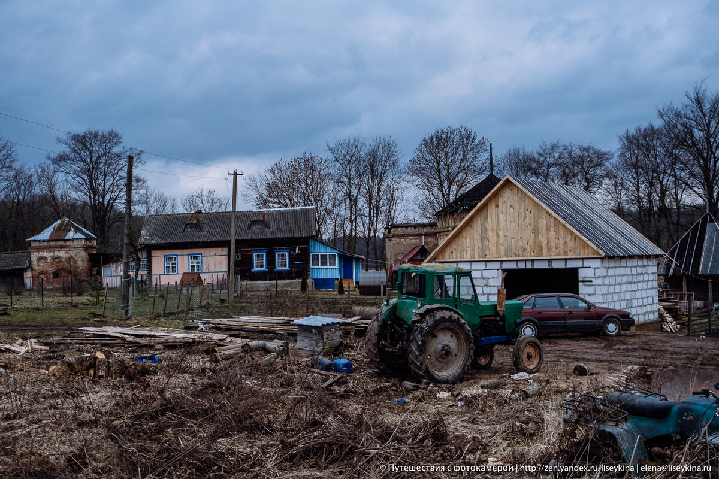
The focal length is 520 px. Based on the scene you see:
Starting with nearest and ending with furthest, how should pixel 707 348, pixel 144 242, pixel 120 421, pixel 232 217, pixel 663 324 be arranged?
pixel 120 421 → pixel 707 348 → pixel 663 324 → pixel 232 217 → pixel 144 242

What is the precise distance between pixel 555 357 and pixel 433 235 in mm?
30990

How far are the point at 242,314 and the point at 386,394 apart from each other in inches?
512

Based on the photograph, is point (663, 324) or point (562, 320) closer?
point (562, 320)

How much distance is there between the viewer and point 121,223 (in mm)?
57281

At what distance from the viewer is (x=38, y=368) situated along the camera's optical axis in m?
9.93

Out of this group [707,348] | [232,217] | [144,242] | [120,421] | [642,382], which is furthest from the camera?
[144,242]

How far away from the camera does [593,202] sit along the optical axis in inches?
902

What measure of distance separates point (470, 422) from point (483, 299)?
40.0ft

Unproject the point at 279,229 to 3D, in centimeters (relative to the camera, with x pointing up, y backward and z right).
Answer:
(73, -3834, -592)

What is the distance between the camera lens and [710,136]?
3631 centimetres

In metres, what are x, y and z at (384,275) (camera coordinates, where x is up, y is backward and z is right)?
(-2.18, -31.20, 1.50)

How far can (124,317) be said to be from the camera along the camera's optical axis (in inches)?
775

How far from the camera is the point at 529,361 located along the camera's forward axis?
9.96 metres

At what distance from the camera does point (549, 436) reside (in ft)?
18.1

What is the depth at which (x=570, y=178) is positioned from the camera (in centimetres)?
4716

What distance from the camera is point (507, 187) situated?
1842 centimetres

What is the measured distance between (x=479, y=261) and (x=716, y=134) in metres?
28.3

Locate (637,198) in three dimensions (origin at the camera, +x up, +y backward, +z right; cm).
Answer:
(350, -4409, 2370)

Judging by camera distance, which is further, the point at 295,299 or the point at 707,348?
the point at 295,299

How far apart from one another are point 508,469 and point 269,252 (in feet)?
113

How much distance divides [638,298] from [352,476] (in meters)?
16.8

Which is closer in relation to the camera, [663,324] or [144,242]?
[663,324]
